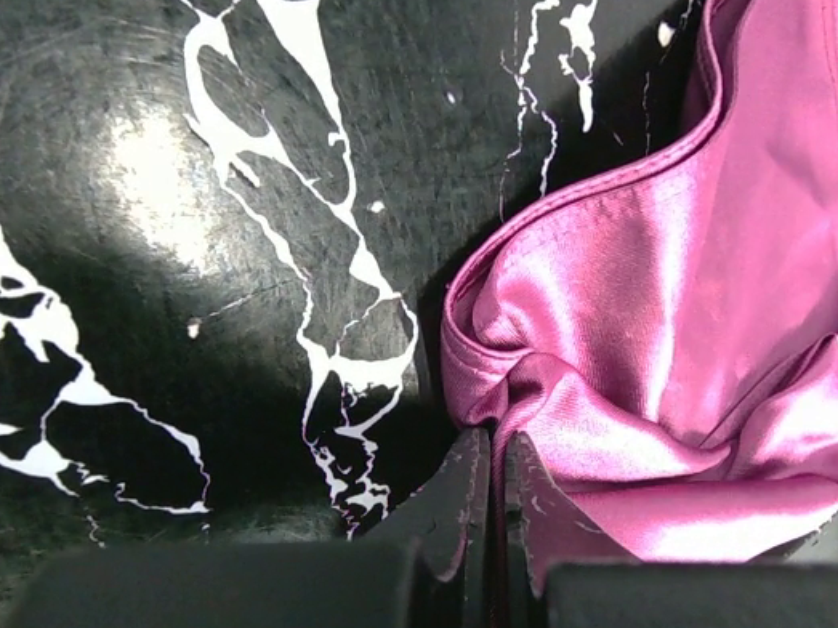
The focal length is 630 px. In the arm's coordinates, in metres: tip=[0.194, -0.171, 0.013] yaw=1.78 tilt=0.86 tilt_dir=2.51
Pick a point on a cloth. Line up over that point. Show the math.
Cloth: at (665, 321)
Spot straight below the gripper: (482, 433)
Offset right in the picture ≈ 0.049 m
Offset up in the picture ≈ 0.023 m
Picture right, in the arm's axes = (cos(yaw), sin(yaw)) = (cos(1.78), sin(1.78)) = (-0.208, 0.978)
Picture up, in the arm's axes = (-sin(yaw), cos(yaw)) = (-0.978, -0.208)
Move = offset right × picture right + offset up × picture up = 0.049 × (-0.208, 0.978) + 0.023 × (-0.978, -0.208) = (-0.033, 0.043) m
New position = tip + move = (0.194, -0.171) + (-0.033, 0.043) = (0.161, -0.128) m
Length of the move = √((-0.033)² + 0.043²) = 0.054 m
Lined up before the move (within 0.02 m)? 0.054 ≥ 0.02, so no
